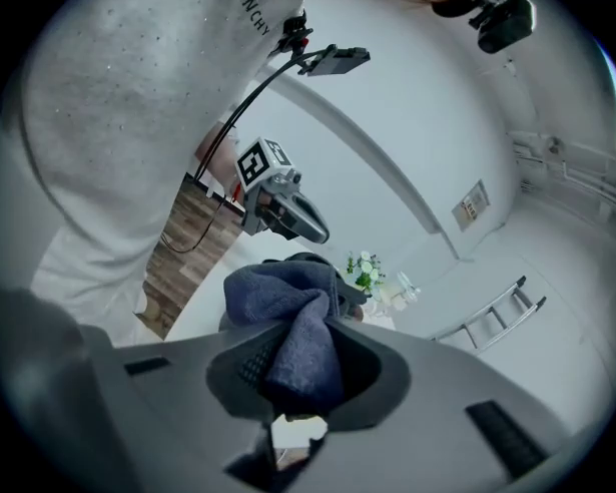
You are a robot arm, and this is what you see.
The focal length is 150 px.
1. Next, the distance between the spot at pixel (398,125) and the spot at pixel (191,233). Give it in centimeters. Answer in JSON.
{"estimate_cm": 205}
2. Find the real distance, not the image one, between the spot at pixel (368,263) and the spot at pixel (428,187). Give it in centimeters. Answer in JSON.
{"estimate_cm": 139}
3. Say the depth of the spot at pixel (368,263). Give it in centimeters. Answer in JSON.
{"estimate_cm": 47}
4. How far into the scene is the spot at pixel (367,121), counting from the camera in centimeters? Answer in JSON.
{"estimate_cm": 100}
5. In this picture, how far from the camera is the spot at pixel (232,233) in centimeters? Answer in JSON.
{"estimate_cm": 151}
